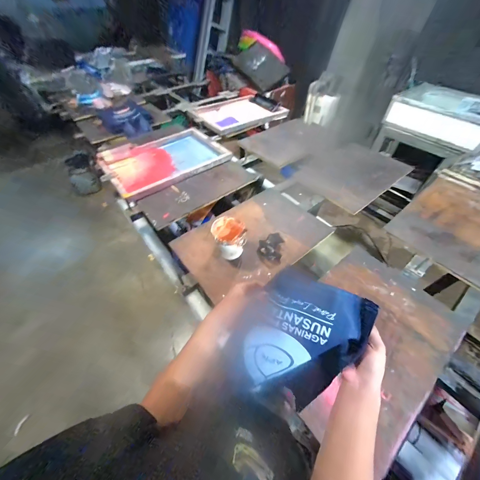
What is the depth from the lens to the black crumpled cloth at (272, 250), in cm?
84.7
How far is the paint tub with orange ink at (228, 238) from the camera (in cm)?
80.8
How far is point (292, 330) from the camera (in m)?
0.37
